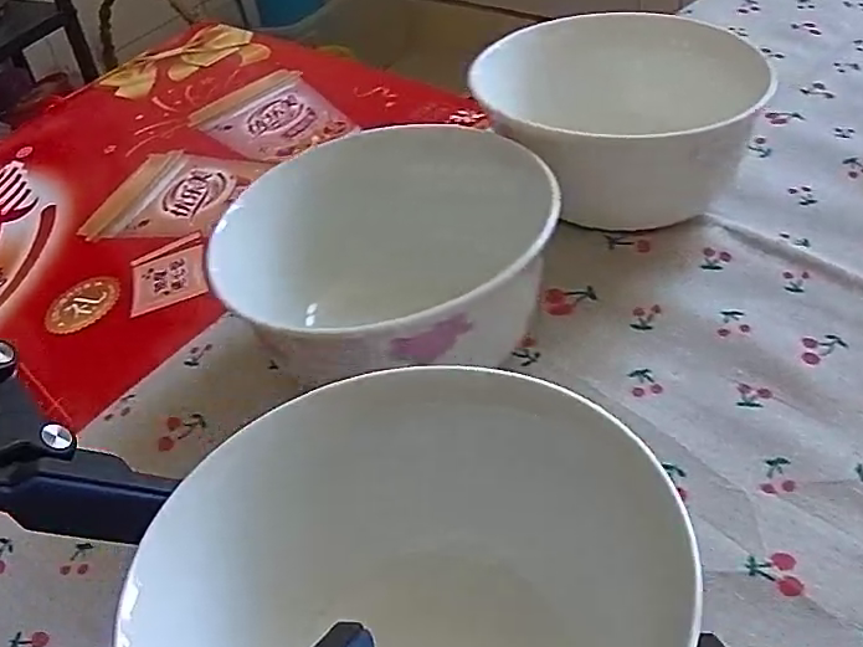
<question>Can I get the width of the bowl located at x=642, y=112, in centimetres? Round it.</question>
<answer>9 cm</answer>
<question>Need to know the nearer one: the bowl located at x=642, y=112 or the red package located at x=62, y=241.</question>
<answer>the bowl</answer>
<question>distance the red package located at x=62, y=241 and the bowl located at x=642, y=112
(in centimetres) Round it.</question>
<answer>30 cm</answer>
